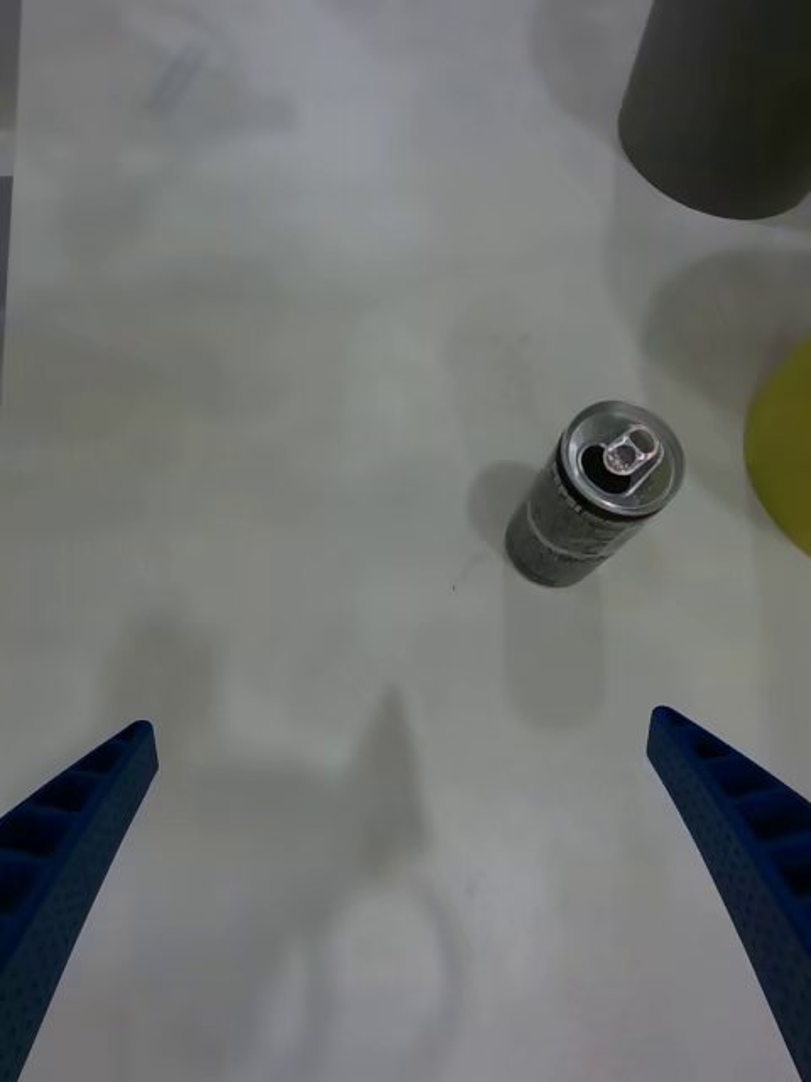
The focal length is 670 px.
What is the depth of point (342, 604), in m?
0.341
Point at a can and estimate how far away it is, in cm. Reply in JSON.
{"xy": [607, 475], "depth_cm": 26.7}
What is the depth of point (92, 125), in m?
0.443
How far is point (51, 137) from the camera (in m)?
0.437
